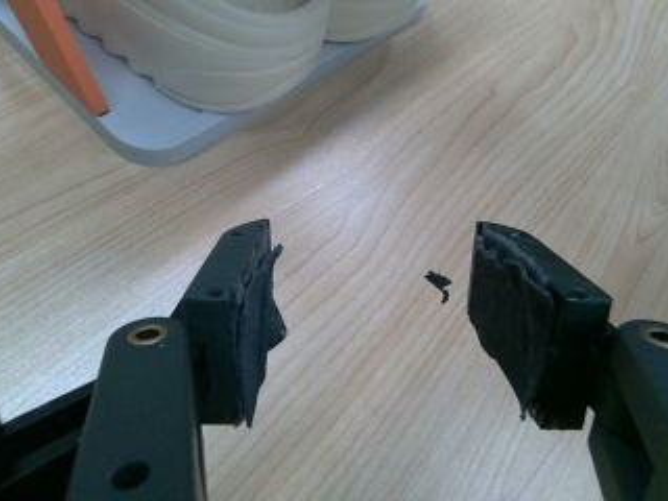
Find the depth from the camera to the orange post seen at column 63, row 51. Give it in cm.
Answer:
17.4 cm
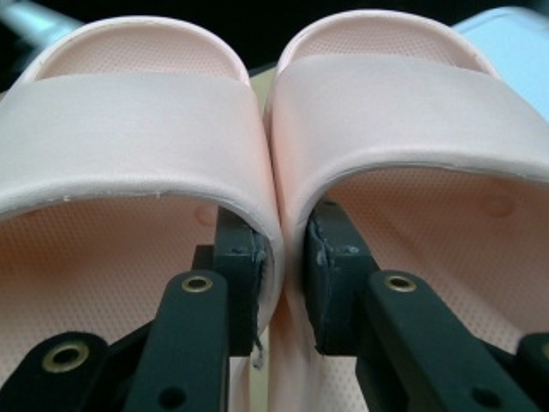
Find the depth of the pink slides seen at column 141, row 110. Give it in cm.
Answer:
9.3 cm
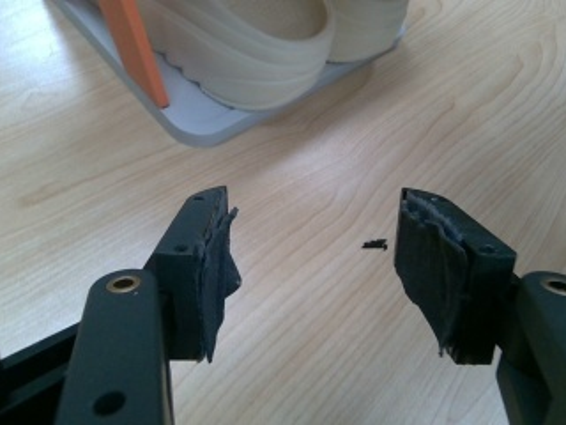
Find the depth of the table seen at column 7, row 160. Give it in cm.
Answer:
19.9 cm
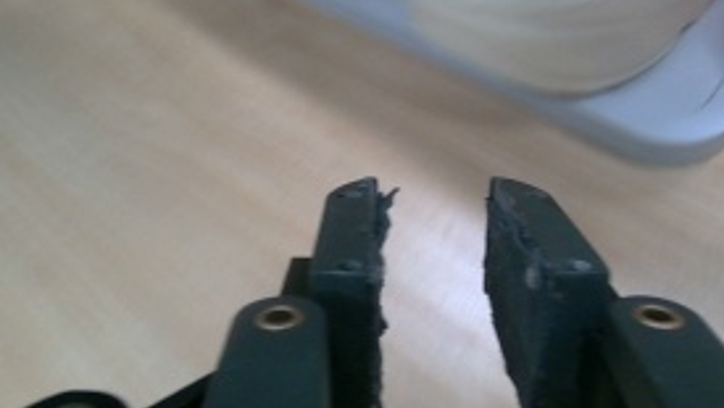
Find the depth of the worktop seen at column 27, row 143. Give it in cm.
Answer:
23.4 cm
